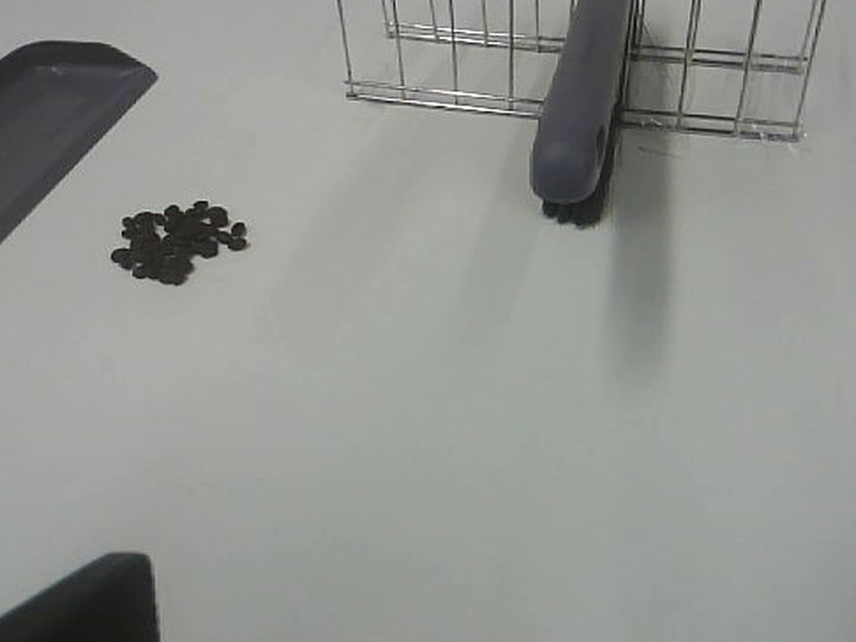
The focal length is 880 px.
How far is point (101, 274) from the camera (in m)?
0.49
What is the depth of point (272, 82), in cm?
60.9
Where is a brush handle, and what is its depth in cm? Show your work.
Pixel: (570, 141)
Edge pixels: (550, 87), (614, 102)
Apparent size = sqrt((614 - 550)^2 + (102 - 87)^2) = 66 px
Physical size ≈ 2.8 cm
Distance from the camera = focal length * physical size / apparent size = 880 * 2.8 / 66 = 37.3 cm
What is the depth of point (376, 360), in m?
0.45
